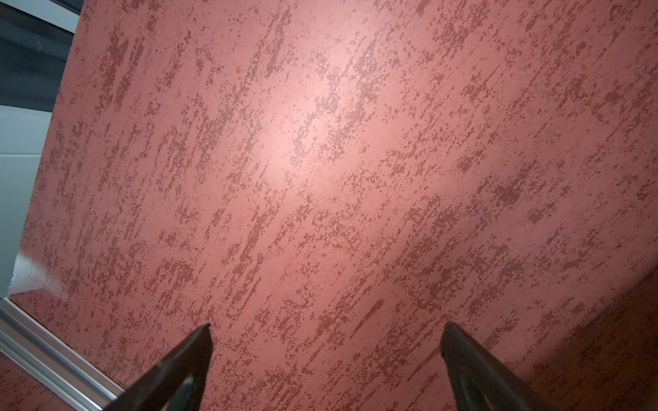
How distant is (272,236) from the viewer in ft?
0.923

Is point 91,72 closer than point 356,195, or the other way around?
point 356,195

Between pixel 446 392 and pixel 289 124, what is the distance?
35.5 centimetres

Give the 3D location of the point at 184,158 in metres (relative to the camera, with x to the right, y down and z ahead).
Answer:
(-0.171, -0.051, 0.279)

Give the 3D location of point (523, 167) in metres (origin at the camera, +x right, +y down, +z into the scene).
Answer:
(0.197, -0.035, 0.231)

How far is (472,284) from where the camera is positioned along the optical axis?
10.14 inches

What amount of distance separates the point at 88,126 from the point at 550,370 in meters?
0.620

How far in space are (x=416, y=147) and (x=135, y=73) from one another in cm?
33.0

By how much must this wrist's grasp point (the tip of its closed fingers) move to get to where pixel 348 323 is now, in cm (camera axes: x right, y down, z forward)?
(2.8, 8.7, 19.4)

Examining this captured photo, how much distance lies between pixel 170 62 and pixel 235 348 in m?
0.346

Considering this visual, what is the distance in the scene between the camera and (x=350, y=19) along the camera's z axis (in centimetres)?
22.9

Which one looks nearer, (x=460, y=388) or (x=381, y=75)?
(x=460, y=388)

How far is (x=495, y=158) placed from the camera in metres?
0.232

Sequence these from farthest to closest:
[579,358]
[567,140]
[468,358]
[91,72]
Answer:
[91,72] > [579,358] > [567,140] > [468,358]

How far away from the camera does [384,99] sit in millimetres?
237

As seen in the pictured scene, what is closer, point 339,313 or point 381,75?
point 381,75

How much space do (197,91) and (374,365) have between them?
1.233 feet

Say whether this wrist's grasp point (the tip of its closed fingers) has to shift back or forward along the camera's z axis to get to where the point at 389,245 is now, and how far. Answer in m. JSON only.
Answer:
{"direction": "forward", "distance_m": 0.168}

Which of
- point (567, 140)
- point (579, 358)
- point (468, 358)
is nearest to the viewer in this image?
point (468, 358)

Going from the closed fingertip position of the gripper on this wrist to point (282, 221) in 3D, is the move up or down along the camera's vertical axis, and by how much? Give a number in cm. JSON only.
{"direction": "up", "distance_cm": 3.2}

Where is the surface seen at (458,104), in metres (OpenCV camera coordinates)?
(0.131, -0.092, 0.229)

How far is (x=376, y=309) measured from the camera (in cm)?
27.9

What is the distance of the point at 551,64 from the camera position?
0.214 m

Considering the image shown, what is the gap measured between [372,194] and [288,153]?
0.335 feet

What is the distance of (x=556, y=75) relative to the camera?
0.705ft

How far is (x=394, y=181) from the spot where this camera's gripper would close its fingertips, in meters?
0.187

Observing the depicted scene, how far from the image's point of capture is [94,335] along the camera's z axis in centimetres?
36.3
